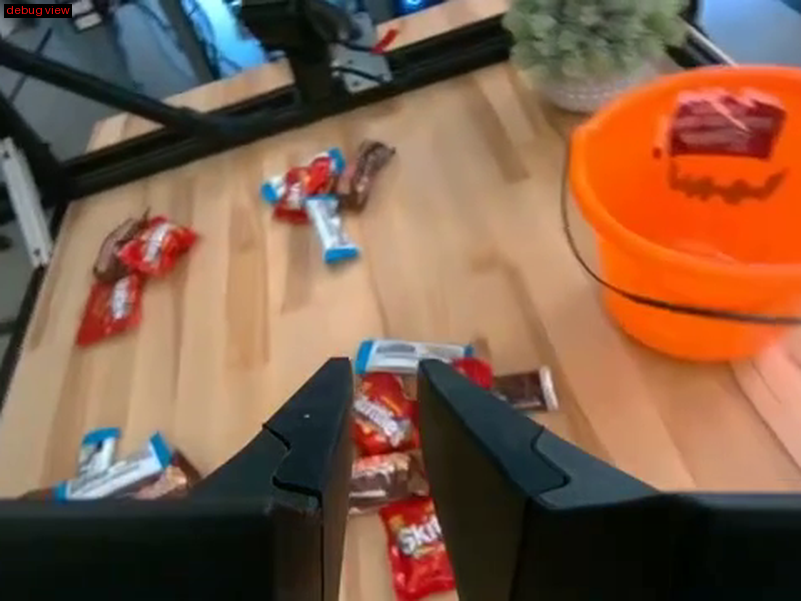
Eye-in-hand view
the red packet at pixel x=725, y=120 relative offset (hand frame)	Right: 0.23 meters / up: 0.04 meters / forward: 0.27 meters.
